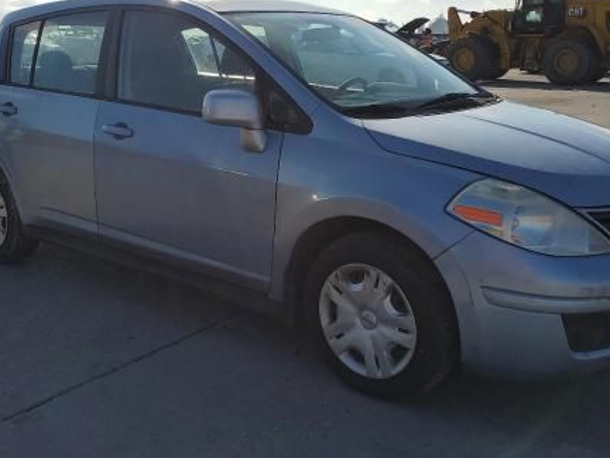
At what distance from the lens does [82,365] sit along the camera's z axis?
343 centimetres

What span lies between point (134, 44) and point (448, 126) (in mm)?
1742

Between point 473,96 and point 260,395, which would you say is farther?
point 473,96

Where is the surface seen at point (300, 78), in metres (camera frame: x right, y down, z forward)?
(-0.02, -0.67, 3.25)

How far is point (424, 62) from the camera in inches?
164

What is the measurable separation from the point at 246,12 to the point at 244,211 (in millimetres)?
1070

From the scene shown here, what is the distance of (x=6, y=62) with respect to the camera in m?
4.55

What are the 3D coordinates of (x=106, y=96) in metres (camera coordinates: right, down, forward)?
(-1.05, -0.70, 3.88)

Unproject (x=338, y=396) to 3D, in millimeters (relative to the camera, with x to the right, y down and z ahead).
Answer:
(139, 703, 3158)

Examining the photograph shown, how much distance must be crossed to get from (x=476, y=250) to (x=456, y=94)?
136 centimetres

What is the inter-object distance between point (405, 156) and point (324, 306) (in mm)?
747

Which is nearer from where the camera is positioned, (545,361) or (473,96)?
(545,361)

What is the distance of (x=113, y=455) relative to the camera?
2.74 meters

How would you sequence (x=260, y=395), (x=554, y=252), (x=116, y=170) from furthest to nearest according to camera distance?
(x=116, y=170) → (x=260, y=395) → (x=554, y=252)

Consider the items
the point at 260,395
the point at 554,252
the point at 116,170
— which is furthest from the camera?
the point at 116,170

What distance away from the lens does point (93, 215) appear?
4000 mm

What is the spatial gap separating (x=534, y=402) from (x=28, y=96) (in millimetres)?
3209

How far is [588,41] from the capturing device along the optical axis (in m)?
19.8

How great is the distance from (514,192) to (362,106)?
0.84 meters

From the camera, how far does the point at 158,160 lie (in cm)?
357

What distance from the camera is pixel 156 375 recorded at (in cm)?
334

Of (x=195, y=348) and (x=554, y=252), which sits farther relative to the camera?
(x=195, y=348)

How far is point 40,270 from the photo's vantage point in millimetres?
4691
